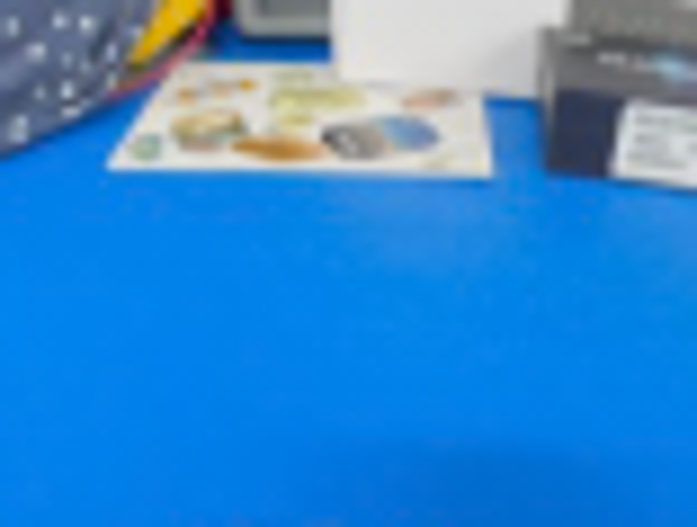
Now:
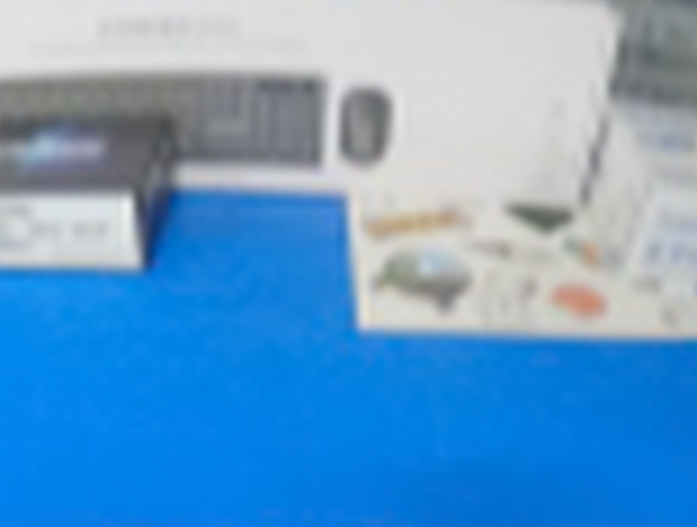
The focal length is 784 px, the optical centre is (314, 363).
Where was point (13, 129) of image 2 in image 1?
[620, 44]
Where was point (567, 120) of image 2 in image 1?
out of view
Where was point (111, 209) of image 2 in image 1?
out of view
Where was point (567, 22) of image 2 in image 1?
out of view
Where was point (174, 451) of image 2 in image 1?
out of view
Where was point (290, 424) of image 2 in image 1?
out of view
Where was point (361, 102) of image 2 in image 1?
out of view
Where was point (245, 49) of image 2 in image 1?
out of view
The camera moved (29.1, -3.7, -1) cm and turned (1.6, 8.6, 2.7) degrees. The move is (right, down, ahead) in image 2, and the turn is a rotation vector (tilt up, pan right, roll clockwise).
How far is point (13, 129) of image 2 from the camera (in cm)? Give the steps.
Same point in image 1: (620, 44)
Lens distortion: too large to triangulate
Depth ≈ 44.1 cm
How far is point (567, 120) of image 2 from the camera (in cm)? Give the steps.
Same point in image 1: out of view, so can't triangulate
Depth ≈ 45.2 cm
